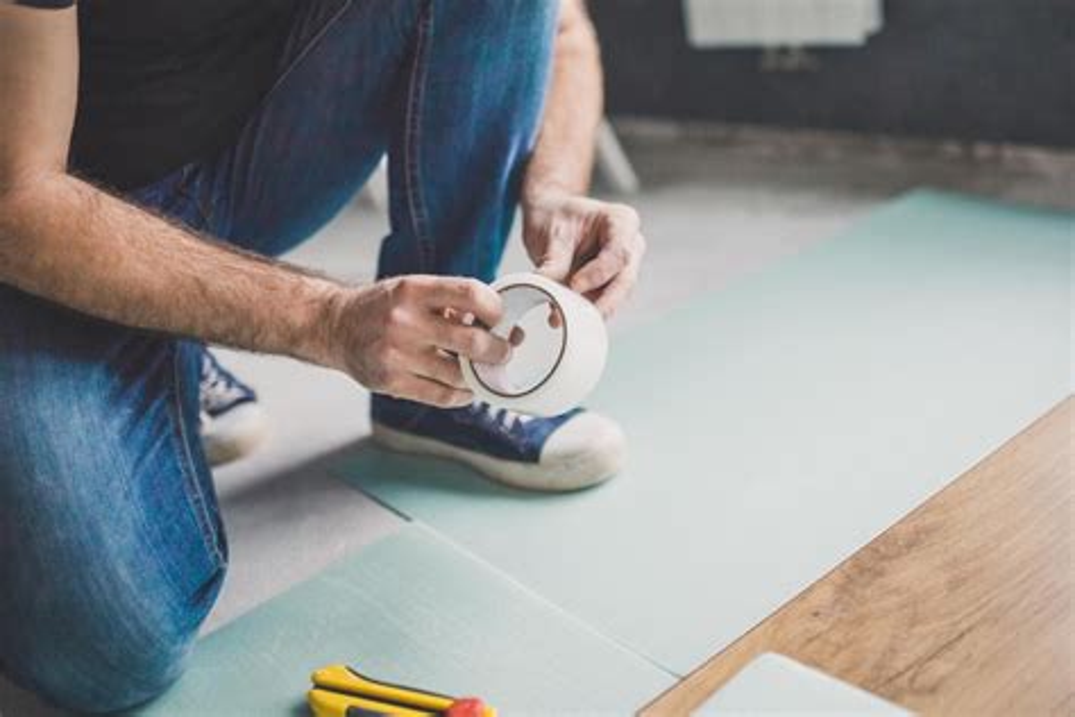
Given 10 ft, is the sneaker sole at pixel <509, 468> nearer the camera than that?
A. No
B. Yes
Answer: B. Yes
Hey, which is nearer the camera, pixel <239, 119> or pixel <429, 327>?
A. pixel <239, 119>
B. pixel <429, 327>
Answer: B. pixel <429, 327>
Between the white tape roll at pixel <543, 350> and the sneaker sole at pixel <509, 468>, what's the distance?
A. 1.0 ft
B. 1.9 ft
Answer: A. 1.0 ft
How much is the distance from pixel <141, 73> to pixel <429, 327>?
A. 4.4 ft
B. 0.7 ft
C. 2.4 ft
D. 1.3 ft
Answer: D. 1.3 ft
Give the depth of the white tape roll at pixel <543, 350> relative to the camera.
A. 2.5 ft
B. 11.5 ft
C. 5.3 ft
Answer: C. 5.3 ft
